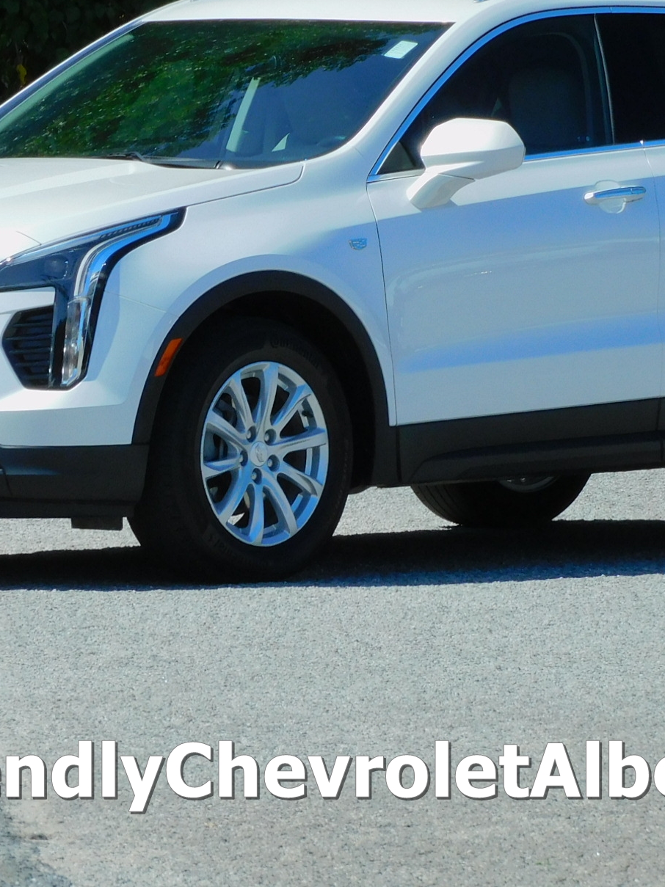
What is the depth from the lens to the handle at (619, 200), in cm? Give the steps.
Edge pixels: (583, 199), (646, 196)
True span parallel to the image plane ≈ 17.3 cm
Span in the image = sqrt((646 - 583)^2 + (199 - 196)^2) = 63 px
Focal length ≈ 13070 px
Distance = focal length * true span / span in the image = 13070 * 17.3 / 63 = 3589.1 cm
